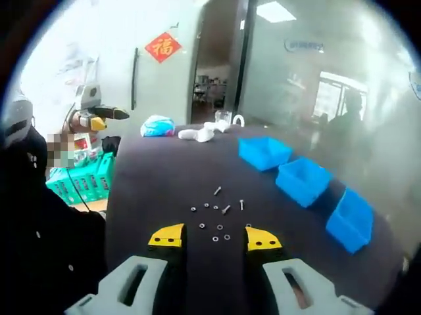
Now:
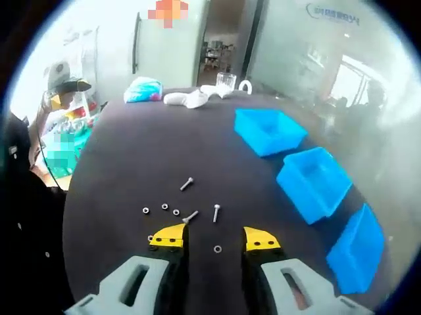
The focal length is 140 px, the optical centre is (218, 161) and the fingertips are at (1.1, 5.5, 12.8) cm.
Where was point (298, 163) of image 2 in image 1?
[289, 169]
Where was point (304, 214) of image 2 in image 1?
[300, 202]
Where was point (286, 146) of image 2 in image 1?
[279, 161]
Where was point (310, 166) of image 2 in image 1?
[299, 171]
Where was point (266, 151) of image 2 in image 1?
[265, 167]
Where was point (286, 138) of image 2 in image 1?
[277, 155]
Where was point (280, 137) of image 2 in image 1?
[273, 155]
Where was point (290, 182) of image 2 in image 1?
[286, 182]
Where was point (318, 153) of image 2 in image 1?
[303, 162]
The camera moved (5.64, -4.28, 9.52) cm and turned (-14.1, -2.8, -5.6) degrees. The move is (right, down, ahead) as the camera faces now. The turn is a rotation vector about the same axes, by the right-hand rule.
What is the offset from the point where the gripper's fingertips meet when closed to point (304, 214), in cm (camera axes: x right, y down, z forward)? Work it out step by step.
Match in image 1: (300, 202)
Lens distortion: noticeable, but triangulation still works here
With the camera's turn undone = (300, 202) rotated by (14.1, 2.8, 5.6) degrees = (303, 175)
Parallax in y = 175 − 214 = -39 px
Pixels from centre = 175 − 161 = 14 px
Depth = (focal length × move down − pixels from centre × move ahead) ÷ parallax = (140 × (-4.28) − 14 × 9.52) ÷ (-39) = (-599.2 − 133.28) ÷ (-39) = -732.48 ÷ (-39) = 18.8 cm
Right of the camera ≈ 14.4 cm
Down from the camera ≈ 8.9 cm
From the fingertips = (right, down, depth) − fingertips = (14.4, 8.9, 18.8) − (1.1, 5.5, 12.8) = (13.3, 3.4, 6.0) cm
If I closed now, would that point be between the fingertips? no
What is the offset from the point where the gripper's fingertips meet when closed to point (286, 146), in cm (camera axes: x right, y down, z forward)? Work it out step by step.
Match in image 1: (279, 161)
Lens distortion: too large to triangulate
Estimated depth ≈ 29.7 cm
Right of the camera ≈ 16.0 cm
Down from the camera ≈ -3.7 cm
From the fingertips = (right, down, depth) − fingertips = (16.0, -3.7, 29.7) − (1.1, 5.5, 12.8) = (14.9, -9.2, 16.9) cm
If I closed now, would that point be between the fingertips? no
